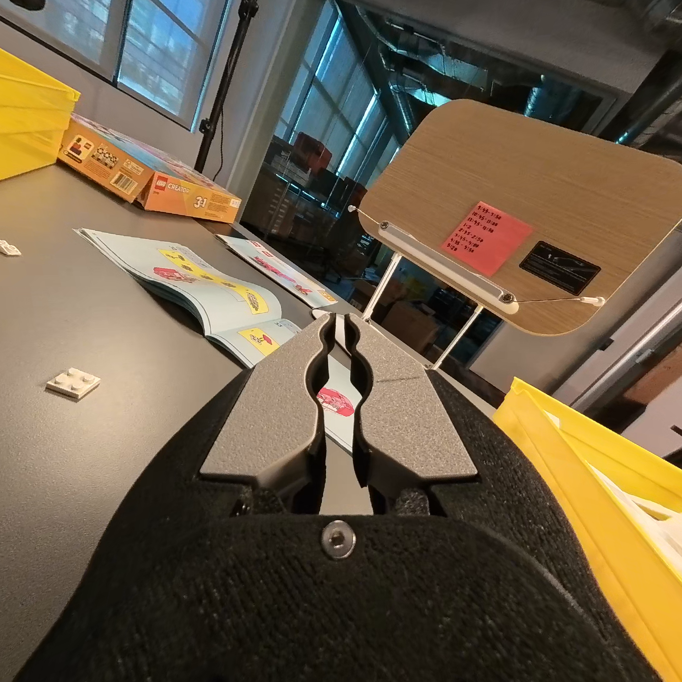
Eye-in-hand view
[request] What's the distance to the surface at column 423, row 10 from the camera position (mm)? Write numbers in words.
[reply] two thousand three hundred one millimetres
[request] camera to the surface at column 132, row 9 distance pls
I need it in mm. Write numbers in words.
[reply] two thousand one hundred ninety-five millimetres
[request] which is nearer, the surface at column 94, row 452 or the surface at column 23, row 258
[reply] the surface at column 94, row 452
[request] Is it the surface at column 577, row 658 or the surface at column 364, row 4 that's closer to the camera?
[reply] the surface at column 577, row 658
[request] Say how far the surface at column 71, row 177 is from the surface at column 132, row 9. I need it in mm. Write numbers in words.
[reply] three thousand one hundred sixty-three millimetres
